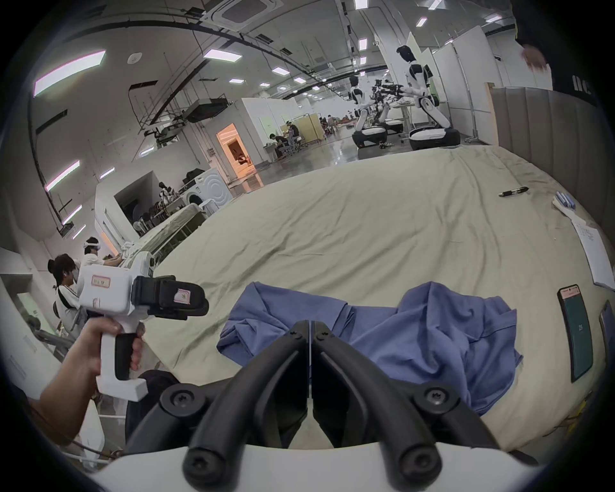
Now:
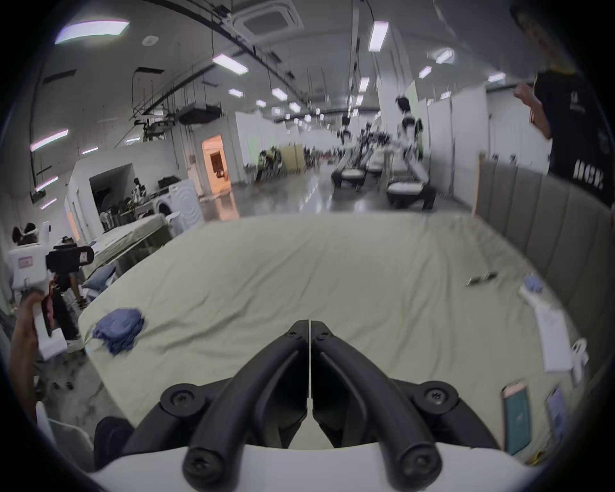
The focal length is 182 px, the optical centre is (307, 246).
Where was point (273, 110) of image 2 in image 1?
[279, 88]
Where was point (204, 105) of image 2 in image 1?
[208, 100]
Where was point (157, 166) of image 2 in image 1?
[179, 166]
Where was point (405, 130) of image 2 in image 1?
[415, 78]
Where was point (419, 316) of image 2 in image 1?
[456, 222]
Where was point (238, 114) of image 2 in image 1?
[245, 100]
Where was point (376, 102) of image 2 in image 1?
[381, 60]
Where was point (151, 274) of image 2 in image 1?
[191, 248]
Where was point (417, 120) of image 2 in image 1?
[424, 66]
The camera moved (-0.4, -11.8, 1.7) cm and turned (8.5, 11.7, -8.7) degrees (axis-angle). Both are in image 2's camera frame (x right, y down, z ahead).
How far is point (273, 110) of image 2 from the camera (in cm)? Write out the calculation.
Match in image 1: (279, 88)
Lens distortion: too large to triangulate
Estimated depth ≈ 666.2 cm
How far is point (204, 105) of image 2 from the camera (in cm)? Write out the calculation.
Match in image 1: (208, 100)
Lens distortion: too large to triangulate
Estimated depth ≈ 461.3 cm
